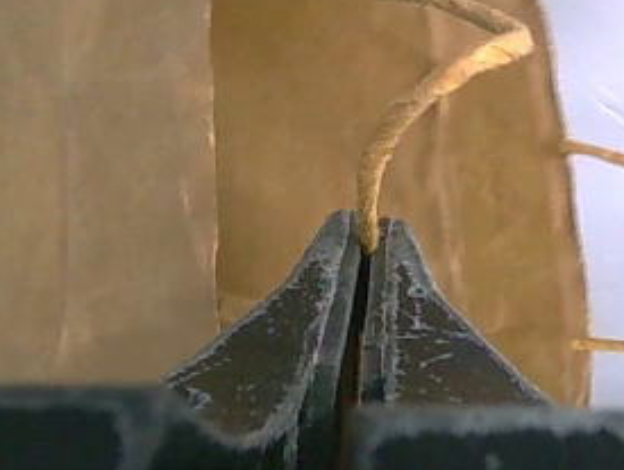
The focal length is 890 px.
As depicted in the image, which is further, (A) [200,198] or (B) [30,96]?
(B) [30,96]

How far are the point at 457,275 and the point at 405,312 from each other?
0.795 ft

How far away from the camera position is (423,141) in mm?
348

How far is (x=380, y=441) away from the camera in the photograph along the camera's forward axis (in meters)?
0.04

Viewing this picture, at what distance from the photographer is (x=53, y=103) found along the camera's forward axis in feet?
0.75

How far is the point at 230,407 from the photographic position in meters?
0.08

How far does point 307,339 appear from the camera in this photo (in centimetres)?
9.4

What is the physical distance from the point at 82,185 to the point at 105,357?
0.04 meters

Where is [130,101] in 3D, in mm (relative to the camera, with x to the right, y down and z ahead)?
(-41, -31, 204)

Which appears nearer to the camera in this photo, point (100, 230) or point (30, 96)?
point (100, 230)

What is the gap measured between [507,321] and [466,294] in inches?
0.71

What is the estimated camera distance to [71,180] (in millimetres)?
216

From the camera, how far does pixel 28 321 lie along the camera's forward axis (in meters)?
0.22

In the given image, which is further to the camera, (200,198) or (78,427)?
(200,198)

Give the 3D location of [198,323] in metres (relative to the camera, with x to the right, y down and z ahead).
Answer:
(-0.022, 0.017, 0.180)

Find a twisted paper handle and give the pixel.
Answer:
(436, 85)

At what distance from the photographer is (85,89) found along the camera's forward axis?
0.22m

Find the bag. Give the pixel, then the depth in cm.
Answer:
[28, 141], 23.2 cm

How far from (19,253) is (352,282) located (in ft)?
0.45
